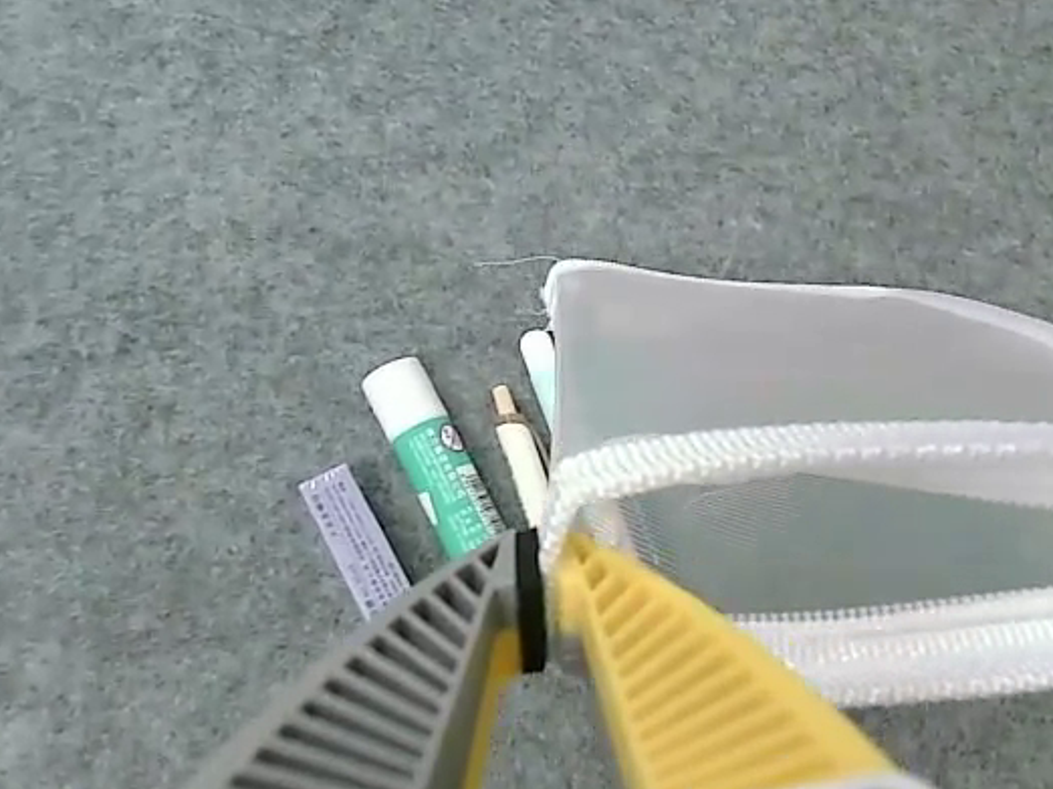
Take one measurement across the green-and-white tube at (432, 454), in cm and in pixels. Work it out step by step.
True size ~ 1.9 cm
Opposite edges: (404, 469), (460, 441)
Apparent size = sqrt((460 - 404)**2 + (469 - 441)**2) = 63 px
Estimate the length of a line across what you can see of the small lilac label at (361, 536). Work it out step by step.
True size ~ 1.6 cm
Opposite edges: (331, 552), (381, 526)
Apparent size = sqrt((381 - 331)**2 + (552 - 526)**2) = 56 px
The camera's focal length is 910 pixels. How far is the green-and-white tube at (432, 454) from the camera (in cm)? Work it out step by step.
Distance from the camera = focal length * true size / apparent size = 910 * 1.9 / 63 = 27.4 cm
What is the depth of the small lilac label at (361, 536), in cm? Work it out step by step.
Distance from the camera = focal length * true size / apparent size = 910 * 1.6 / 56 = 26.0 cm
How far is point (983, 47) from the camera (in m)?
0.392
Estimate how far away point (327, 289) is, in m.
0.300
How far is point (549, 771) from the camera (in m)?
0.272
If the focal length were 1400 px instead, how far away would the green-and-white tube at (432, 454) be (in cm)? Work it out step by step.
Distance from the camera = focal length * true size / apparent size = 1400 * 1.9 / 63 = 42.2 cm
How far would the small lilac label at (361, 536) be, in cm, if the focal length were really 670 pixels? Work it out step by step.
Distance from the camera = focal length * true size / apparent size = 670 * 1.6 / 56 = 19.1 cm
